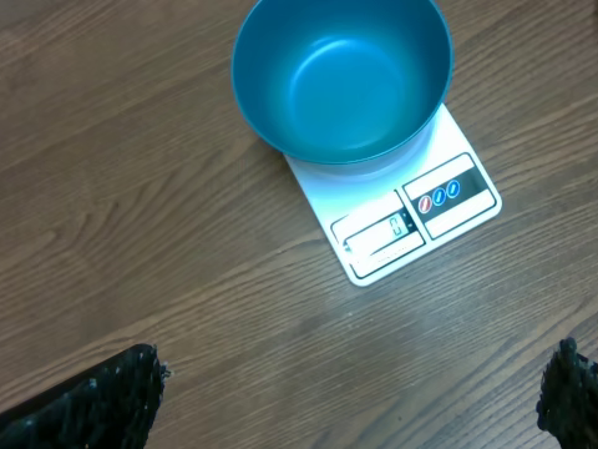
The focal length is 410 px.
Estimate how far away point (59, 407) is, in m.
0.07
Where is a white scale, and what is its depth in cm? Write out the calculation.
Location: (400, 201)
Edges: (321, 224), (470, 147)
Span in pixels = √((470 − 321)² + (224 − 147)²) = 168 px
Actual span ≈ 15.0 cm
Depth = focal length × actual span / span in pixels = 410 × 15.0 / 168 = 36.6 cm
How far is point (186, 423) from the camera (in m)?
0.35
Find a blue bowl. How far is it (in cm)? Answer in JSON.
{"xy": [341, 69], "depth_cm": 37.0}
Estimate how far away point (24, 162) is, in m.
0.42
